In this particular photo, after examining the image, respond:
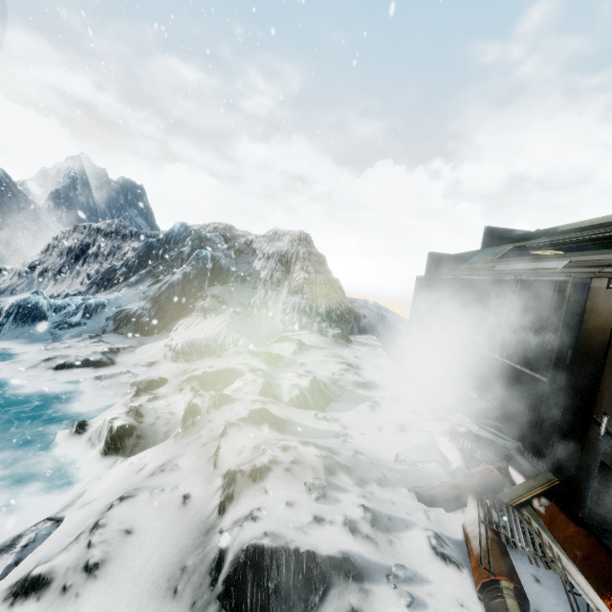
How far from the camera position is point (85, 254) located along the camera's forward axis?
1853 centimetres

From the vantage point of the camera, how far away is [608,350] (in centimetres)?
328

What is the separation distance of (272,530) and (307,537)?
0.31m

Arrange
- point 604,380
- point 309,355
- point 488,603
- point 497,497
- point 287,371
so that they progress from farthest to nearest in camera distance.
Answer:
point 309,355 > point 287,371 > point 497,497 > point 604,380 > point 488,603

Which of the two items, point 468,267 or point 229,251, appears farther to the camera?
point 229,251

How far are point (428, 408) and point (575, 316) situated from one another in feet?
10.4

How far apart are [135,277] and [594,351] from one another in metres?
16.0

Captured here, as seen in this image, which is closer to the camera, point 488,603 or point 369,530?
point 488,603

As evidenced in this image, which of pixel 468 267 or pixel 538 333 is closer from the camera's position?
pixel 538 333

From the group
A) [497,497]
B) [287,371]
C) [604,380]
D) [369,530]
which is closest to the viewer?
[369,530]

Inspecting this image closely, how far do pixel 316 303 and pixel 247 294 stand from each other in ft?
11.3

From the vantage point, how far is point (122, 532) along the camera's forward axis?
125 inches

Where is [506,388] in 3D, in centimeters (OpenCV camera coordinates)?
(338, 139, 516)

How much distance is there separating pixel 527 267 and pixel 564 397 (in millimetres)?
2546

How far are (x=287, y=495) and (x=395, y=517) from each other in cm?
115

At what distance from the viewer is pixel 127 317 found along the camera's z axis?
1220cm

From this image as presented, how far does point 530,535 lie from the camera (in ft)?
10.6

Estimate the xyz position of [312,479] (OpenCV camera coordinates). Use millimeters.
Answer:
(68, 1889, 3330)

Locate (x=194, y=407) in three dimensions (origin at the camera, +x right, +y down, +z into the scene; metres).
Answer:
(-2.00, 1.83, 5.50)

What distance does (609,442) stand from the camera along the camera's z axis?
2990 mm

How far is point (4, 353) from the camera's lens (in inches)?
367

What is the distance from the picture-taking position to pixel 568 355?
423 centimetres

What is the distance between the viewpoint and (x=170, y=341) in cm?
1050
